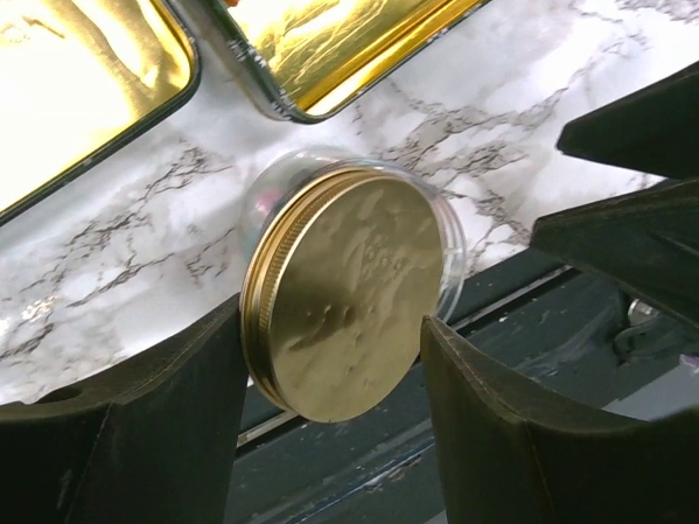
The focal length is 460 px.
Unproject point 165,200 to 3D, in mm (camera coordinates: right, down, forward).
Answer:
(-78, -26, 195)

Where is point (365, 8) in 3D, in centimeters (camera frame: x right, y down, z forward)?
(0.7, -10.8, 19.6)

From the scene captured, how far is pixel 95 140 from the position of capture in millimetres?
175

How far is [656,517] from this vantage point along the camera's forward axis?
42 millimetres

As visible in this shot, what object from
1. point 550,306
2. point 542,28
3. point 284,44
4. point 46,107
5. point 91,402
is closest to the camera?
point 91,402

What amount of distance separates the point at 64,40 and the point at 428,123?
15.5cm

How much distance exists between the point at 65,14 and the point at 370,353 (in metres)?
0.160

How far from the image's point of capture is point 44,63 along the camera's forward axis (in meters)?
0.164

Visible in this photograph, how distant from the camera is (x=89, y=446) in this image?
0.186 feet

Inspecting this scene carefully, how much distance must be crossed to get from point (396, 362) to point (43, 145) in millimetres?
154

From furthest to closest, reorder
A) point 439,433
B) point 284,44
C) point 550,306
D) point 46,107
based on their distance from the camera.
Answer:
point 550,306
point 284,44
point 46,107
point 439,433

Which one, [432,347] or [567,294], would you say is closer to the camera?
[432,347]

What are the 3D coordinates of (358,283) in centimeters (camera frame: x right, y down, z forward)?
(0.3, 0.7, 14.9)

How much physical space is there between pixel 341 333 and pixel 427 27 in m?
0.111

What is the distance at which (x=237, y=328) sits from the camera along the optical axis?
135mm

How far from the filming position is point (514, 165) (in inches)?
9.97

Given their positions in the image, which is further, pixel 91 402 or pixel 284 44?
pixel 284 44

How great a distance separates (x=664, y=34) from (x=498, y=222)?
0.147 metres

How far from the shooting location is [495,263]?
10.57 inches

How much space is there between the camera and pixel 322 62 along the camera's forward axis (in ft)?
0.643

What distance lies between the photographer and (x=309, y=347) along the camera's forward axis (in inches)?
5.64

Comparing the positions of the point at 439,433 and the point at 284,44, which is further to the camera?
the point at 284,44

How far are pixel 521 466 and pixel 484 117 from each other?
0.680 ft
